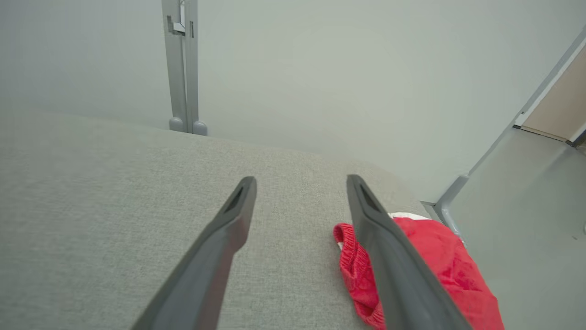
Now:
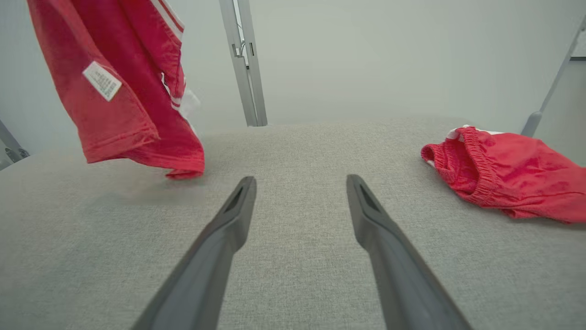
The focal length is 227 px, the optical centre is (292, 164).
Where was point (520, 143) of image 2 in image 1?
[440, 239]
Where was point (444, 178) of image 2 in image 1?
[345, 281]
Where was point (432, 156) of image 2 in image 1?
[342, 242]
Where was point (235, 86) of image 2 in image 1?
[165, 69]
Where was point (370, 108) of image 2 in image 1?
[315, 134]
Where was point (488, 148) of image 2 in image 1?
hidden
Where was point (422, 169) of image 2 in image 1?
[329, 252]
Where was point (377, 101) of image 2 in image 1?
[323, 128]
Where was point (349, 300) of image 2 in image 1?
out of view
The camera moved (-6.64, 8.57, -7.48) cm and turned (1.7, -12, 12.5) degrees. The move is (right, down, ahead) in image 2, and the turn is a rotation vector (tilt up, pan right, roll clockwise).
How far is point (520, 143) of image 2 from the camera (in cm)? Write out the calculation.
In image 1: (440, 239)
Lens distortion: too large to triangulate
Depth by eye: about 31.2 cm
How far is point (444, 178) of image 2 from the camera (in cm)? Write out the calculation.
In image 1: (345, 281)
Lens distortion: small
Without the rotation = (345, 281) rotated by (-1.7, 12, -12.5) degrees = (428, 279)
Parallax in y = 279 - 178 = 101 px
Pixels from centre = 279 - 164 = 115 px
Depth = (focal length * move down - pixels from centre * move ahead) / parallax = (227 * 8.57 - 115 * (-7.48)) / 101 = (1945.39 - (-860.2)) / 101 = 2805.59 / 101 = 27.8 cm
